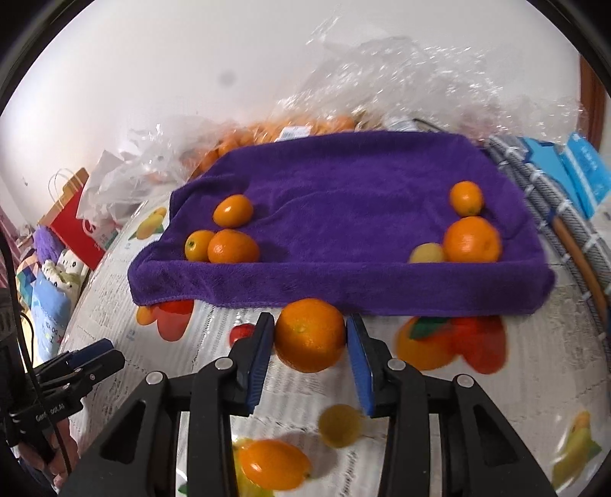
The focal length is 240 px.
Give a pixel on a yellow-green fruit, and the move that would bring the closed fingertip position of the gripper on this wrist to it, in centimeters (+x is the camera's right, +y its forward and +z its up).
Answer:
[339, 425], offset (1.4, -3.3, -4.7)

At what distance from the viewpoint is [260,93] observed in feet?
1.17

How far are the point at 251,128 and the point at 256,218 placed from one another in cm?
25.5

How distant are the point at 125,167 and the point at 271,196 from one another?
0.24 meters

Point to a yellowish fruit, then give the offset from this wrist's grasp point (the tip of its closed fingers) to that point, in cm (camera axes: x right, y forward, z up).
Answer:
(427,253), offset (7.4, 0.9, 4.1)

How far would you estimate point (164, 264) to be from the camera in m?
0.17

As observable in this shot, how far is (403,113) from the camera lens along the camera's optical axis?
0.883 feet

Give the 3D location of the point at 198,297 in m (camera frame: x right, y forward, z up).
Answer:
(-0.097, 0.185, -0.032)

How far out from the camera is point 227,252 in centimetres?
16.5

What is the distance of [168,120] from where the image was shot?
25.3 centimetres

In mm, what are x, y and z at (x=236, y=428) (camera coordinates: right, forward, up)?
(-47, 117, -107)

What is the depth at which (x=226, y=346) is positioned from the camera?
158 millimetres

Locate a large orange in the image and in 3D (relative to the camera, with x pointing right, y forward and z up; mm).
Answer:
[310,340], at (0, 104, -37)

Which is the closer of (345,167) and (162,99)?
(345,167)

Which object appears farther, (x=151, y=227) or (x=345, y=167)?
(x=151, y=227)

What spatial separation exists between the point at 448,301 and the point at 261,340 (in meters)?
0.11

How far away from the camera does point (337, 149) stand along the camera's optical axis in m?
0.27

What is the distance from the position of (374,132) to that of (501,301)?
23.5cm

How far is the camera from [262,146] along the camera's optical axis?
288 millimetres

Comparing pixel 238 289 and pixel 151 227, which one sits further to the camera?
pixel 151 227

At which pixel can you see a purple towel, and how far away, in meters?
(355, 214), 0.208 meters
